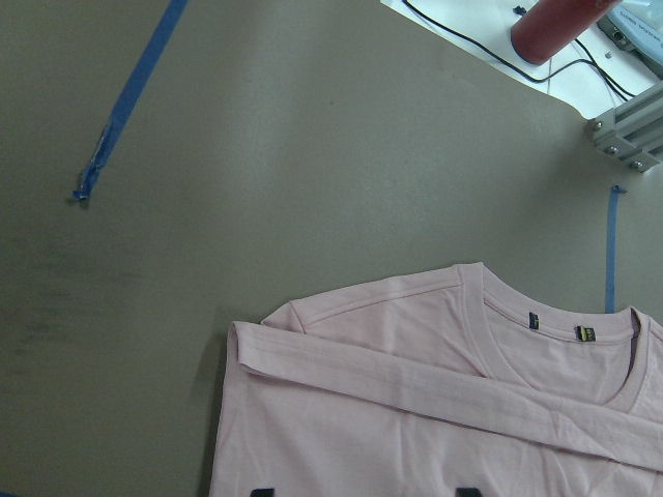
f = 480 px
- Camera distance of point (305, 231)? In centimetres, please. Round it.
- 32 cm
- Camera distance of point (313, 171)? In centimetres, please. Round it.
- 33 cm
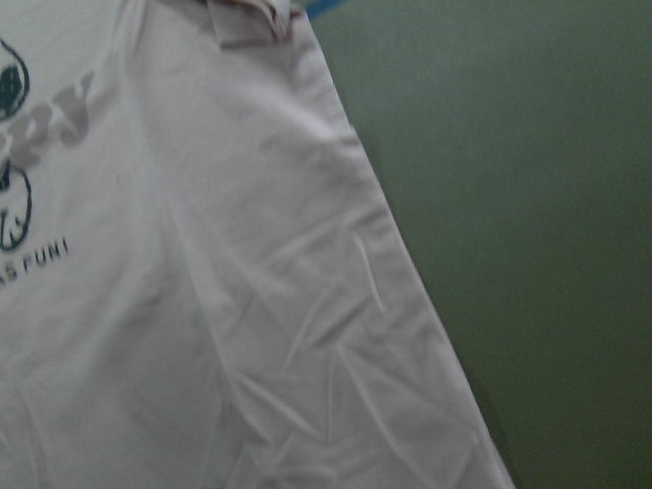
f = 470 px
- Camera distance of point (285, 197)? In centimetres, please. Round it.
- 25 cm
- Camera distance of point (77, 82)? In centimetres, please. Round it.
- 30 cm
